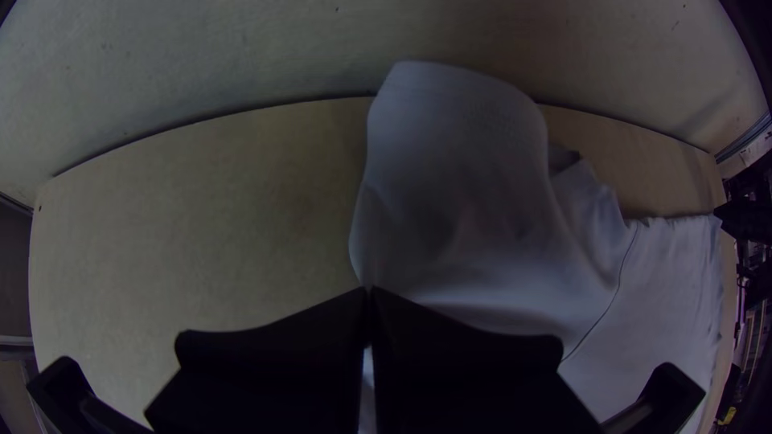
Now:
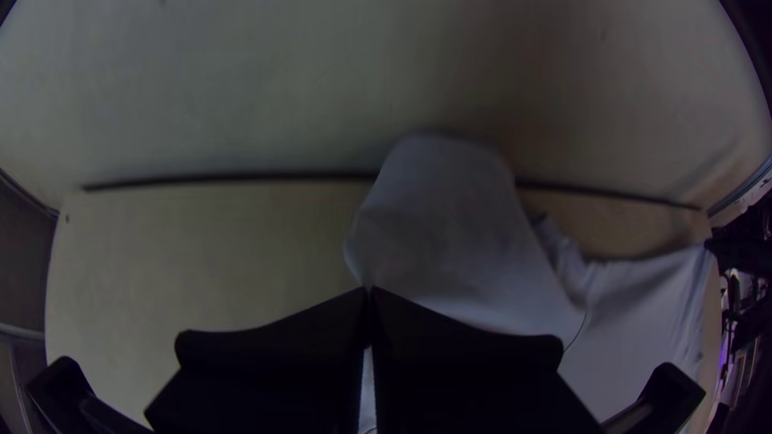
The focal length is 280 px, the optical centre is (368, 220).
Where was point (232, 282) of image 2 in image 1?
[172, 231]
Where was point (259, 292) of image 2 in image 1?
[198, 237]
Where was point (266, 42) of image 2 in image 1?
out of view
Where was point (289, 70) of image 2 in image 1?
out of view
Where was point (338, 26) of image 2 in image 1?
out of view
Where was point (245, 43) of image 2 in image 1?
out of view
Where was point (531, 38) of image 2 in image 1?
out of view
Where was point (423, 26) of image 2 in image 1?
out of view
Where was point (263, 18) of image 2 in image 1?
out of view
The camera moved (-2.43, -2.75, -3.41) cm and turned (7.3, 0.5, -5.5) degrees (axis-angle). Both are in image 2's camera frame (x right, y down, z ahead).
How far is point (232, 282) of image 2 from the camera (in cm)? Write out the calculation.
In image 1: (172, 231)
Lens distortion: too large to triangulate
Depth by eye ~ 15.7 cm
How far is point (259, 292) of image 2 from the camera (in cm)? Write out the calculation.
In image 1: (198, 237)
Lens distortion: too large to triangulate
Depth by eye ~ 15.7 cm
